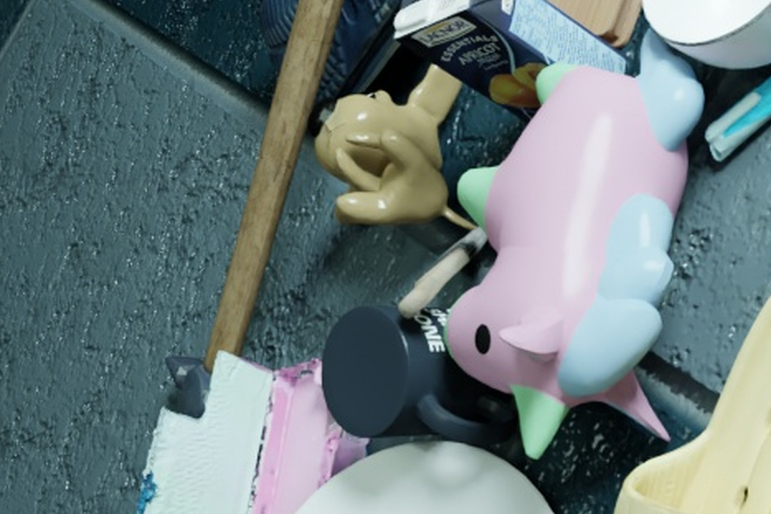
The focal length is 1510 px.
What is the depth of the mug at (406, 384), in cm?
83.1
